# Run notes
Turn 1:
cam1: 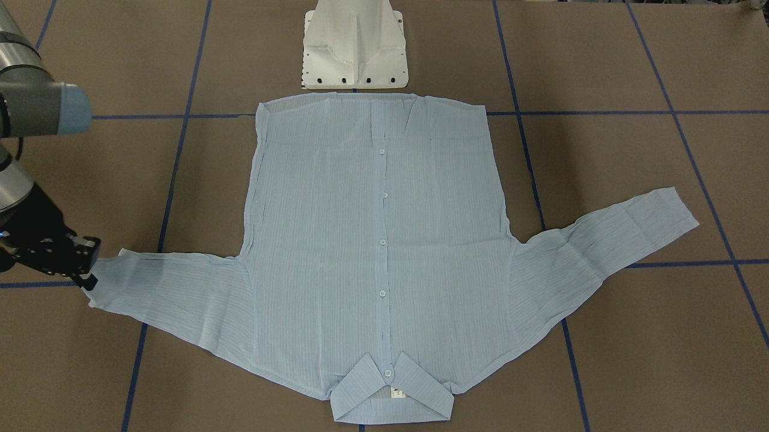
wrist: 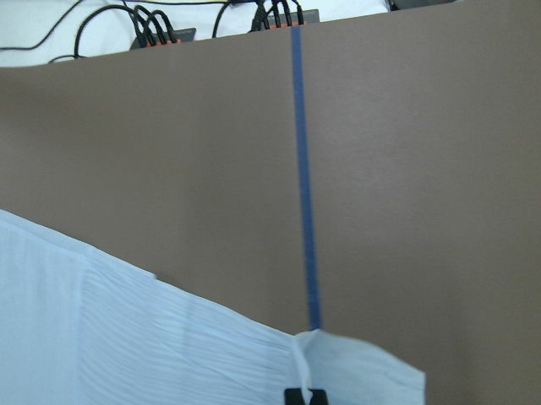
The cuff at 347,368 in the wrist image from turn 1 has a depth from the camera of 289 mm.
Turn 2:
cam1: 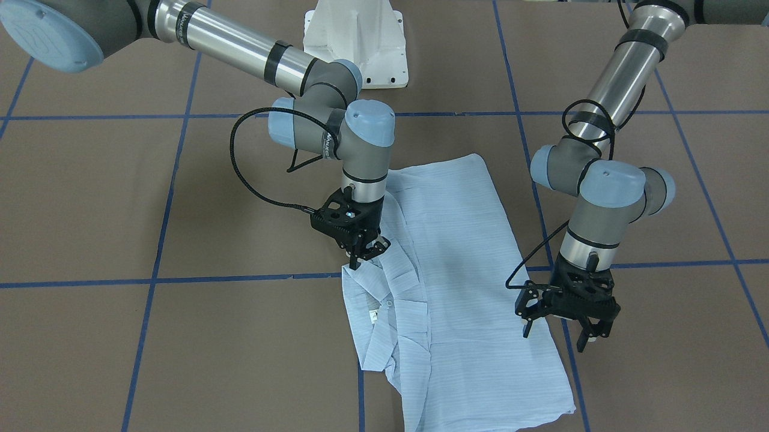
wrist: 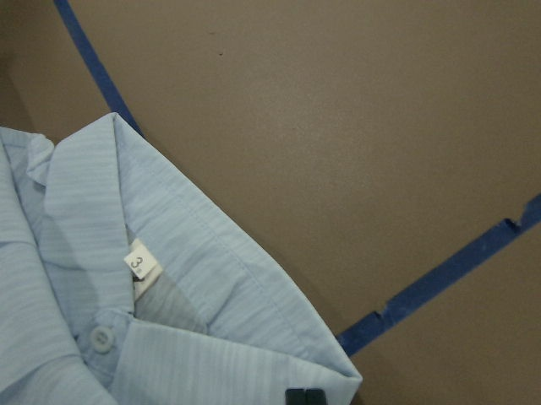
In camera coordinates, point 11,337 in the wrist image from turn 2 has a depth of 176 mm.
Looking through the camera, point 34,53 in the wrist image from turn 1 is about 617 mm away.
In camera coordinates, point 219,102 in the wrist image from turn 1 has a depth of 398 mm.
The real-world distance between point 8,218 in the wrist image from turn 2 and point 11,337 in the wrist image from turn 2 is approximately 69 mm.
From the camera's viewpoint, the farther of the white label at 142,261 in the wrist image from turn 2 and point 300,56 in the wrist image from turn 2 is point 300,56 in the wrist image from turn 2.
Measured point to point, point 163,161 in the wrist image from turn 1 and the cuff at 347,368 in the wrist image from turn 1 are 248 mm apart.
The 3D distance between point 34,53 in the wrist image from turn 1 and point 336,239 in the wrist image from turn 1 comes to 582 mm.
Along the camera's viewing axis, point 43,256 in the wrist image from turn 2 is 215 mm out.
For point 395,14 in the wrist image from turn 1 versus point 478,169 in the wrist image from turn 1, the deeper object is point 395,14 in the wrist image from turn 1.
